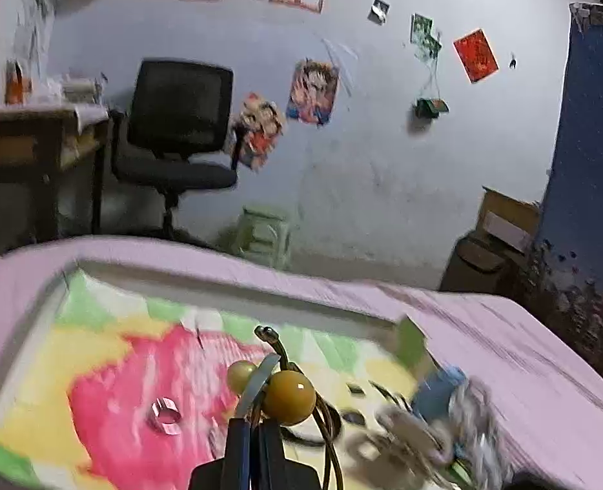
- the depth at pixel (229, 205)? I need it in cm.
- 215.6 cm.
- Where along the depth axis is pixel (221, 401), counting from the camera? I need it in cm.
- 25.8 cm.
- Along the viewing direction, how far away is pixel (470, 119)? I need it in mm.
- 2485 mm.
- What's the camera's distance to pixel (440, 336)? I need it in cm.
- 50.9 cm.
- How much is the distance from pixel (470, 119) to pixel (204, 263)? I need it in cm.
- 253.9 cm.
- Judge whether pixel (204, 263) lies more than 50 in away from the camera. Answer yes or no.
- No.
